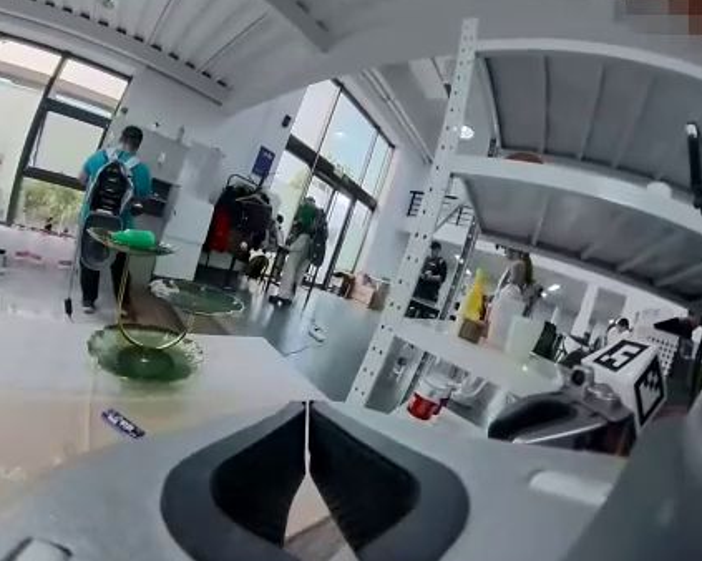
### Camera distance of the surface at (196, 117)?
About 2.56 meters

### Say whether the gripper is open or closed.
Closed

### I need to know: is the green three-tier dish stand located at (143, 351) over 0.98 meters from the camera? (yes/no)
No

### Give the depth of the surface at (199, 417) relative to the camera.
About 0.37 meters

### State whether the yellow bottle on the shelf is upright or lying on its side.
Upright

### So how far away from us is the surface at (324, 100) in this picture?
About 4.48 meters

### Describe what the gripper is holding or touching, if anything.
The gripper isn't holding anything.

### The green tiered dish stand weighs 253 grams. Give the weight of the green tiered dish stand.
253 grams

